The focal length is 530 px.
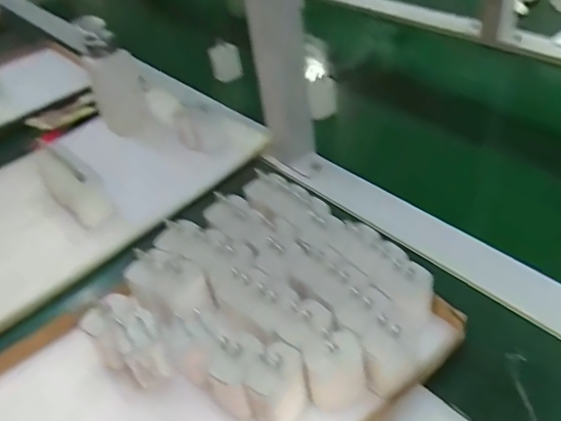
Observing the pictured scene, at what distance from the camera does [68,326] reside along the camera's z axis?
1.555 ft

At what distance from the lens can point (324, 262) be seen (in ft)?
1.382

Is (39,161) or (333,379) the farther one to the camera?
(39,161)

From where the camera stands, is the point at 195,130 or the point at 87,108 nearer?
the point at 195,130

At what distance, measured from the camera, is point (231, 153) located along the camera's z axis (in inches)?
29.06

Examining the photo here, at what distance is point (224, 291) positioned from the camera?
0.435 meters

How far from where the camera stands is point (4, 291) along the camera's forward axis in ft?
2.709

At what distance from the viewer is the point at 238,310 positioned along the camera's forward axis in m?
0.418

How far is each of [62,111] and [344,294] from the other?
0.599m

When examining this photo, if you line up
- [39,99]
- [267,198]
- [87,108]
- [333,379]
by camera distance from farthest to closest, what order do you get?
[39,99] > [87,108] > [267,198] > [333,379]

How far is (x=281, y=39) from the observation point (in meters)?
0.573

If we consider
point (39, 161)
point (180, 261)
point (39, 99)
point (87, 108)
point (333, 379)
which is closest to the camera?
point (333, 379)

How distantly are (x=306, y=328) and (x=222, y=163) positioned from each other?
0.399 meters

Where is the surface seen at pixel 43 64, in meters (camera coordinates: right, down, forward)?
(-0.428, -0.264, 0.972)

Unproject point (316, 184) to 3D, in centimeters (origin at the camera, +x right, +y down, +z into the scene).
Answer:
(4.3, -3.1, 63.2)

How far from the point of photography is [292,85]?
602mm

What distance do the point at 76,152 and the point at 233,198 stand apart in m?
0.319

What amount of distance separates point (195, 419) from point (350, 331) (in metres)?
0.166

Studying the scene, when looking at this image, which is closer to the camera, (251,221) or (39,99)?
(251,221)

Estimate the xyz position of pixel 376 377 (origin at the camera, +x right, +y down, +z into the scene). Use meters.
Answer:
(0.070, 0.122, 0.383)

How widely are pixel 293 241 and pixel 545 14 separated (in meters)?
0.747

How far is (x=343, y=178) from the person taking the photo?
2.073 feet

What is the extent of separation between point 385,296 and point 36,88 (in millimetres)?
847
